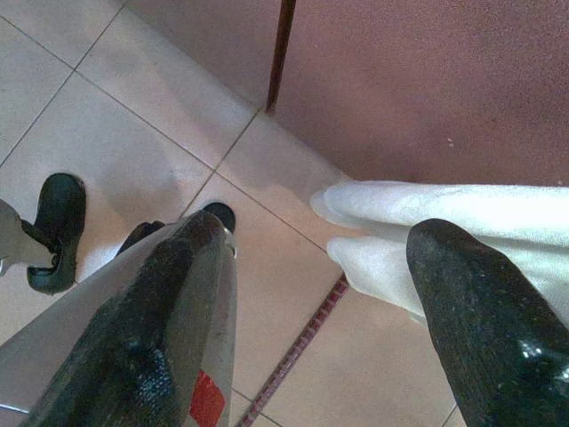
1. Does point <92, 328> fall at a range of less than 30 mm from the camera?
no
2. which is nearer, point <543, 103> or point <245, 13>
point <543, 103>
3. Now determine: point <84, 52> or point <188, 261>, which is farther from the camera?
point <84, 52>
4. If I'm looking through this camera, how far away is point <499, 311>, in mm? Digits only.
62
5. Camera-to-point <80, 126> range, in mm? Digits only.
613
